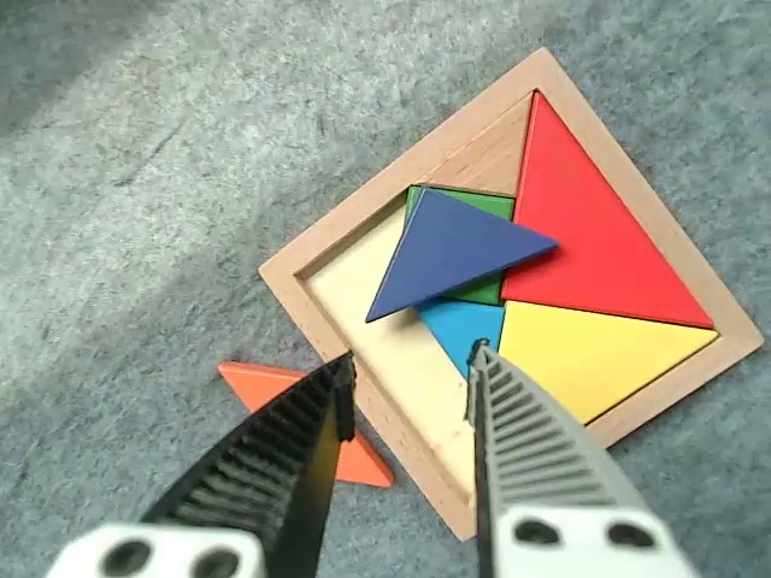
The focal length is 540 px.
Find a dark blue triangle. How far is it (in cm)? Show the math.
Location: (453, 243)
Edges: (425, 192), (462, 285)
Span in the image = √((462 - 425)² + (285 - 192)²) = 100 px
Actual span ≈ 3.3 cm
Distance from the camera = focal length · actual span / span in the image = 540 · 3.3 / 100 = 17.8 cm
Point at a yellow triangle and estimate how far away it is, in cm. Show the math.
Location: (590, 358)
Edges: (597, 416), (612, 316)
Span in the image = √((612 - 597)² + (416 - 316)²) = 101 px
Actual span ≈ 3.3 cm
Distance from the camera = focal length · actual span / span in the image = 540 · 3.3 / 101 = 17.6 cm
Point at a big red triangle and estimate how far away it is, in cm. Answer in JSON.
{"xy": [606, 267], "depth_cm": 17.4}
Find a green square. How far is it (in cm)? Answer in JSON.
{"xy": [486, 289], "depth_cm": 17.8}
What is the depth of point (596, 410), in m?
0.178
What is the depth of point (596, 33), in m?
0.179
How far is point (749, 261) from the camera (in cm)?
17.8
